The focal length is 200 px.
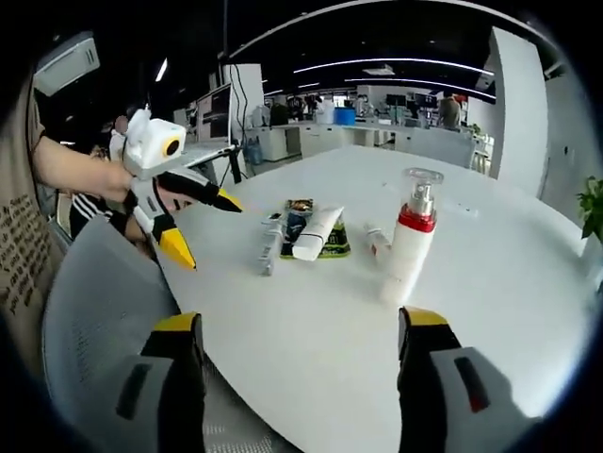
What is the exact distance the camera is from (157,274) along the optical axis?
0.313 m

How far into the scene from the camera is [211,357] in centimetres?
17.8

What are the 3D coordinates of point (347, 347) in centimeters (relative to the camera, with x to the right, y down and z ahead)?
(5.2, 13.4, 18.4)

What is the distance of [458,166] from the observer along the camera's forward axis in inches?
29.31

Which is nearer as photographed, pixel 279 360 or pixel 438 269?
pixel 279 360

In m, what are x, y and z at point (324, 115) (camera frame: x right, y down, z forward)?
(0.378, -1.691, 2.705)

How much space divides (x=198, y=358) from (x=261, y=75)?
5412mm

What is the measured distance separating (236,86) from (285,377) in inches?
194.25

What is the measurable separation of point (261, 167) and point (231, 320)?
358.2cm

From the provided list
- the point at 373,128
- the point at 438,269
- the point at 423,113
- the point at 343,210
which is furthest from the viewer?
the point at 423,113

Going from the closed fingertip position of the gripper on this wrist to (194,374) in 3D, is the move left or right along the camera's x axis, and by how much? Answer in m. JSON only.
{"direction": "left", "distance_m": 0.056}

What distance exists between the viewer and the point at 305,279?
0.919 feet

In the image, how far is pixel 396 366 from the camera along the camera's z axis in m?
0.152

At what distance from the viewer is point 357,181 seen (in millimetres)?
593

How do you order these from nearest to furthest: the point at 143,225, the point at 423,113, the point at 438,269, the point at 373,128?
the point at 143,225 < the point at 438,269 < the point at 373,128 < the point at 423,113

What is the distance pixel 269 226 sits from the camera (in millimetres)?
412

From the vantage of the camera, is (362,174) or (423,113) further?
(423,113)

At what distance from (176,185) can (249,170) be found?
3.486 m

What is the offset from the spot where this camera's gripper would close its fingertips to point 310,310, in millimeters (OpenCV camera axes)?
(2, 52, 106)

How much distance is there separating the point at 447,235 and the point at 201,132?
0.972m

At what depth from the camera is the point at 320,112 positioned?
2.732 m

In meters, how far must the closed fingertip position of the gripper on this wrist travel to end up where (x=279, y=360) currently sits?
0.108

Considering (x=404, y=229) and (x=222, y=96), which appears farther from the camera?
(x=222, y=96)

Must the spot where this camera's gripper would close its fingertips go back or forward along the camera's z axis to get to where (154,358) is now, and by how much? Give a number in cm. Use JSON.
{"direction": "back", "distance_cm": 7.5}

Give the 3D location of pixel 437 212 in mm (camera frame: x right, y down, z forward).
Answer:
(335, -31, 398)

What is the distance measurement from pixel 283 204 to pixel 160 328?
0.440m

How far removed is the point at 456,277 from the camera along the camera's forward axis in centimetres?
23.2
